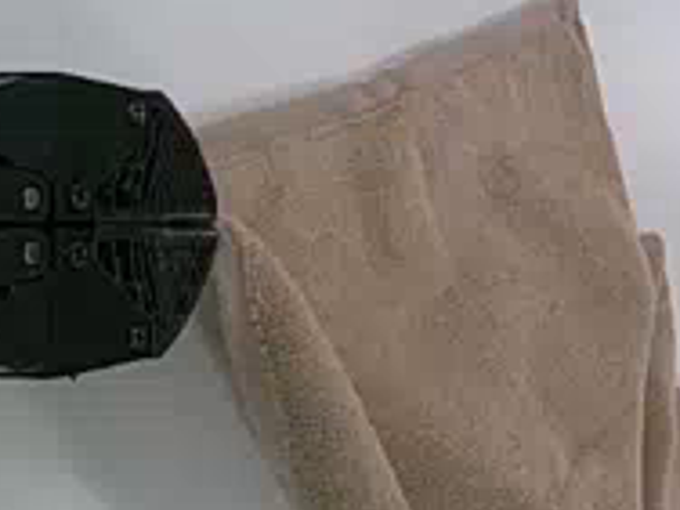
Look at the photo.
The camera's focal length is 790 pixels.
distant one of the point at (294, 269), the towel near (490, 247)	the towel near (490, 247)
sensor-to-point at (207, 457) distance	279 millimeters
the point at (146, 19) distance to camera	264 millimeters
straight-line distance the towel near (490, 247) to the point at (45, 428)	190 millimeters
